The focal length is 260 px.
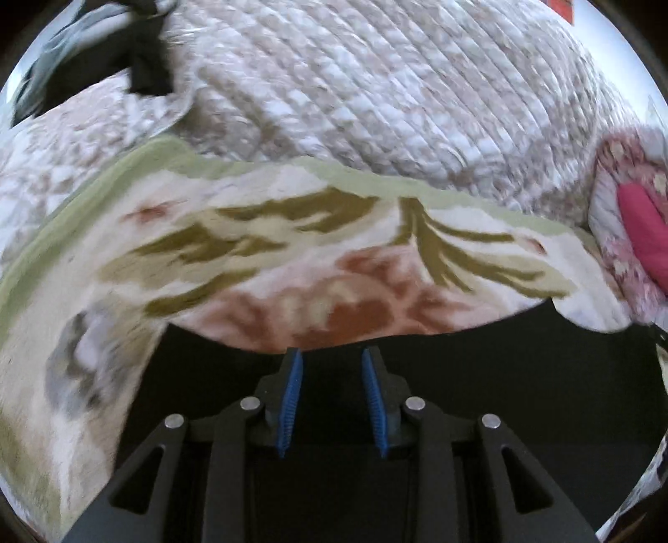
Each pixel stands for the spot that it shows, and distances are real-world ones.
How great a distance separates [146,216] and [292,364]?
21.7 cm

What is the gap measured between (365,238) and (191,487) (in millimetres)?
240

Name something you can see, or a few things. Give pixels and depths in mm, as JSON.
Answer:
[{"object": "floral blanket", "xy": [292, 259], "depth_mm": 220}]

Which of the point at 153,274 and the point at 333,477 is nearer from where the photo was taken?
the point at 333,477

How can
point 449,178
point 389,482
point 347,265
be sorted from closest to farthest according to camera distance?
1. point 389,482
2. point 347,265
3. point 449,178

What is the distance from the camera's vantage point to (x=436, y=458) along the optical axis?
52 millimetres

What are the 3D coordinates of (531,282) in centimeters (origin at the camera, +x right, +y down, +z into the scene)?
(22.8, -0.6, 22.7)

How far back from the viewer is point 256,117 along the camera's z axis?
31.3cm

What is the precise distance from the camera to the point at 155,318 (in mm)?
133

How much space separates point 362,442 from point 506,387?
104mm

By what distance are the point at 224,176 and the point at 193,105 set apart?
0.525 ft

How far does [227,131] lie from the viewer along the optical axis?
0.33 metres

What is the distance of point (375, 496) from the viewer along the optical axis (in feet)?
0.31

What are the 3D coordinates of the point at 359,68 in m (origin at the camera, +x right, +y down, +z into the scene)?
(0.044, -0.330, 0.281)

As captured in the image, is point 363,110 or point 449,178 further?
point 449,178

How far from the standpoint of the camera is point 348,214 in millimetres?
277

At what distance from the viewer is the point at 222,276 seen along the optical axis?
178 millimetres

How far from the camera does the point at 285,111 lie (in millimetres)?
312
